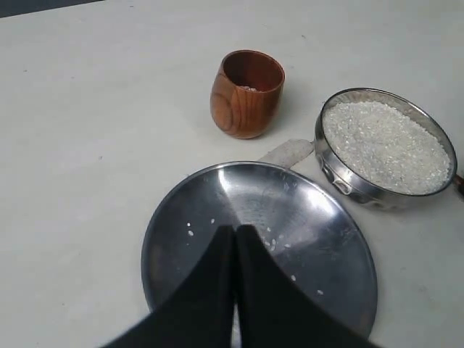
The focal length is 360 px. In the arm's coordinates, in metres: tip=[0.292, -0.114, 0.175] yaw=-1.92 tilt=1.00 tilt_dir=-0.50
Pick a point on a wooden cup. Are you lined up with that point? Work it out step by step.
Wooden cup: pixel (242, 112)
Spot straight below the gripper: (177, 343)
Error right in the picture ≈ 0.043 m
Error up in the picture ≈ 0.201 m
Picture right, in the arm's axes = (cos(yaw), sin(yaw)) = (cos(-1.92), sin(-1.92)) = (-0.342, -0.940)
Picture up, in the arm's axes = (-sin(yaw), cos(yaw)) = (0.940, -0.342)
Move = error right × picture right + error up × picture up = 0.043 × (-0.342, -0.940) + 0.201 × (0.940, -0.342) = (0.174, -0.109) m
New position = tip + move = (0.292, -0.114) + (0.174, -0.109) = (0.466, -0.223) m
Distance to move = √(0.174² + (-0.109)²) = 0.205 m
Lined up (within 0.02 m)? 0.205 ≥ 0.02, so no
